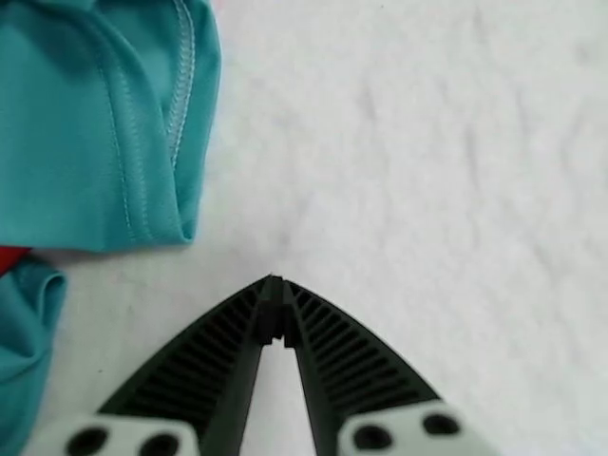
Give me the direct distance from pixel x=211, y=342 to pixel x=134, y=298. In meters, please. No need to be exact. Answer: 0.06 m.
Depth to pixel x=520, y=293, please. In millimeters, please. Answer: 141 mm.
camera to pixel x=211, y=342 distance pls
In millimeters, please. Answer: 98 mm.
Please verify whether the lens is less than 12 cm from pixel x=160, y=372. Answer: Yes.
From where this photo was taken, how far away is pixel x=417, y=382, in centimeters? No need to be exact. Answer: 8 cm.
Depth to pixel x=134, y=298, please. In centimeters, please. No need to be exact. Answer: 15 cm.
